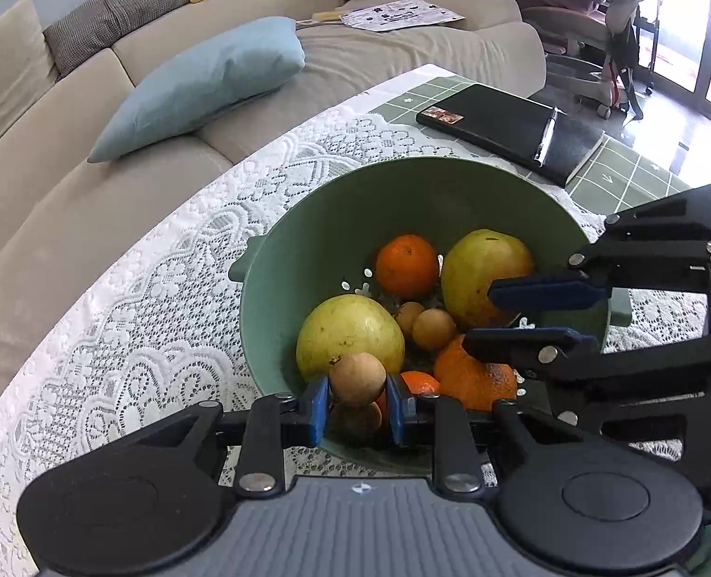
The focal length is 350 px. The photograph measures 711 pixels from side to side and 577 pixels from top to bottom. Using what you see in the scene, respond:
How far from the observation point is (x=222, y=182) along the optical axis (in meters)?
0.414

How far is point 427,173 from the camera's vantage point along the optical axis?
228mm

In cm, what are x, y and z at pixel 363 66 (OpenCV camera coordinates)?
(1.5, -43.0, 57.8)

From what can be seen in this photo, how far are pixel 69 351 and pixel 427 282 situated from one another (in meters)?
0.403

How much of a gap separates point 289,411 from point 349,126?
0.413 metres

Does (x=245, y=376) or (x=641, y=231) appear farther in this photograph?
(x=245, y=376)

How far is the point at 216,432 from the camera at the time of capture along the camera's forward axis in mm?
88

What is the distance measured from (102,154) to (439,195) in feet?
2.068

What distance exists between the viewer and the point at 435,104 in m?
0.404

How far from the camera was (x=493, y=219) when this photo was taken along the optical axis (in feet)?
0.727

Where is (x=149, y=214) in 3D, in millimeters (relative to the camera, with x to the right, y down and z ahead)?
(-295, -108, 429)

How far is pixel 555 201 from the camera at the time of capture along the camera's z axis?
0.181 meters

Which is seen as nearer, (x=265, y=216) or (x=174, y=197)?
(x=265, y=216)

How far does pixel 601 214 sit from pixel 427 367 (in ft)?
0.776

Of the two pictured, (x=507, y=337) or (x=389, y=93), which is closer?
(x=507, y=337)

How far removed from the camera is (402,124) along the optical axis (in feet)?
1.349

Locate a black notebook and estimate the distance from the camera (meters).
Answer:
(504, 122), 0.358 meters

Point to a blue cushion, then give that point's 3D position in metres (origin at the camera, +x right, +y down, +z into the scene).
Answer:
(205, 79), at (-0.259, -0.363, 0.483)

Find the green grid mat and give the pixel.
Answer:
(630,168)

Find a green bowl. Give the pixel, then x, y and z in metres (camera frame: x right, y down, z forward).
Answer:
(359, 201), at (0.002, -0.060, 0.237)

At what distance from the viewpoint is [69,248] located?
1.405 feet
